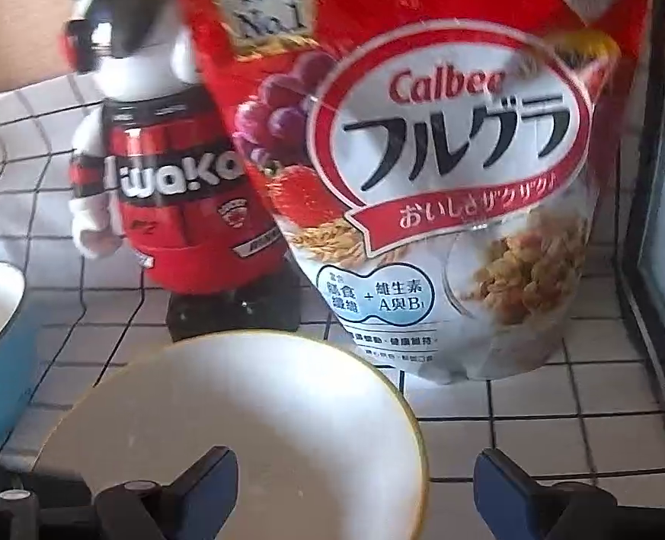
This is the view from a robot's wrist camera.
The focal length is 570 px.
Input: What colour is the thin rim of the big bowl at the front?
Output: Yellow
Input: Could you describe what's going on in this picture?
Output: A pale bowl sits in front of a Calbee bag with fruit and cereal pictured on it, on a white surface with a dark grid pattern. A shiny figure in red, black and white stands behind the bowl, and part of a blue container shows at the left edge. Dark gripper fingers reach in from the bottom.
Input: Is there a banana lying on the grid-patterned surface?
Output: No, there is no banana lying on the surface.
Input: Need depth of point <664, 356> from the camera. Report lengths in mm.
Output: 250
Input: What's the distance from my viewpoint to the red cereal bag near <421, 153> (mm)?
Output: 248
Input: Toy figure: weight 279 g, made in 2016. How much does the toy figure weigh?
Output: The toy figure weighs 279 g.
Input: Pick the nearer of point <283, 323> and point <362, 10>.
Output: point <362, 10>
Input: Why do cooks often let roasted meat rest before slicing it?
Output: Resting helps the meat hold on to more of its juices when it is cut.
